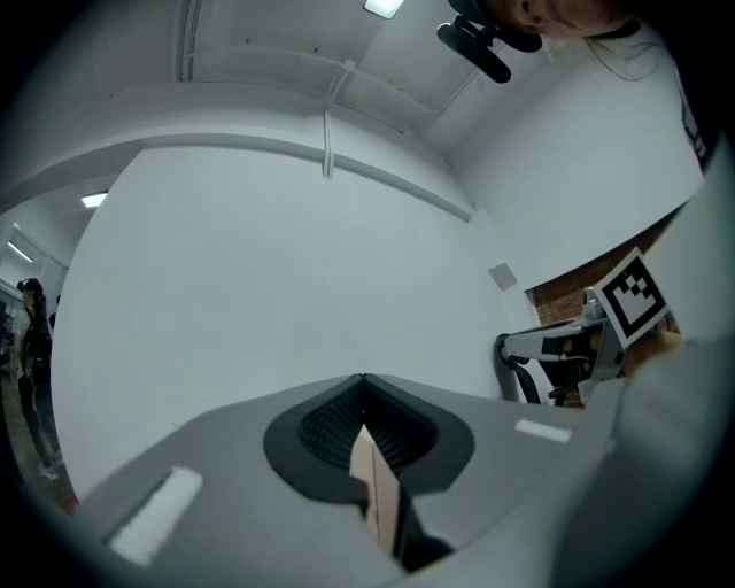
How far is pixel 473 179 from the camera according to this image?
4.598 ft

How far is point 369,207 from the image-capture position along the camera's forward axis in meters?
0.784

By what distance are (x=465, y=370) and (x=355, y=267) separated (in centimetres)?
67.6

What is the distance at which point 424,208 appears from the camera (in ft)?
3.395

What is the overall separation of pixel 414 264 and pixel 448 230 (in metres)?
0.555

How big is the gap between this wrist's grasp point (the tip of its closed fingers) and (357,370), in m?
0.420

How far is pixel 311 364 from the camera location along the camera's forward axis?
1.440 feet

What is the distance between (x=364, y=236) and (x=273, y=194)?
396 millimetres

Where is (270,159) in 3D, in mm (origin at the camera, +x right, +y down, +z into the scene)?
(-429, -610, 627)

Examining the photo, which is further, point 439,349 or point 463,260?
point 463,260

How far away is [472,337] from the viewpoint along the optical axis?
0.794 metres

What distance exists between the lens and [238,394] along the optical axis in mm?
331

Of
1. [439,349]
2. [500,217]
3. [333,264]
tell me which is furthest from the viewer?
[500,217]

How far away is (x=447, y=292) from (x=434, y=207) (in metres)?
0.688

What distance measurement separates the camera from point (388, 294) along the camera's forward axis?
2.109ft

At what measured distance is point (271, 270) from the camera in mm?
480

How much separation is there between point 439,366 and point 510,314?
0.978 m

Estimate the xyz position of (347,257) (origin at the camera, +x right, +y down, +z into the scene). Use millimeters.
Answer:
(-59, -121, 619)

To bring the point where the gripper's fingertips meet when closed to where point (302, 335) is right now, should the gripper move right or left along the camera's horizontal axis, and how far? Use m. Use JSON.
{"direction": "left", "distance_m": 0.177}

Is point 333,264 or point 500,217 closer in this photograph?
point 333,264

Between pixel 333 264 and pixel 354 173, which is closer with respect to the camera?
pixel 333 264

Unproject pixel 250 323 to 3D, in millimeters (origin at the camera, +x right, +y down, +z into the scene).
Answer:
(-297, 85, 407)

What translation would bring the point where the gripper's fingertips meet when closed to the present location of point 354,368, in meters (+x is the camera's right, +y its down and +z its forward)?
(-0.036, 0.174, 0.376)

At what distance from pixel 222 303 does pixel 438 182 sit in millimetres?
1587

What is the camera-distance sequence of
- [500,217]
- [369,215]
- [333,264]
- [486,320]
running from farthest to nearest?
[500,217]
[486,320]
[369,215]
[333,264]

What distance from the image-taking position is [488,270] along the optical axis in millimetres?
1168

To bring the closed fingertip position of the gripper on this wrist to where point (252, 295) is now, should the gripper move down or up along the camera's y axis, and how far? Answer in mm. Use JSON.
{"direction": "up", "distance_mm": 41}
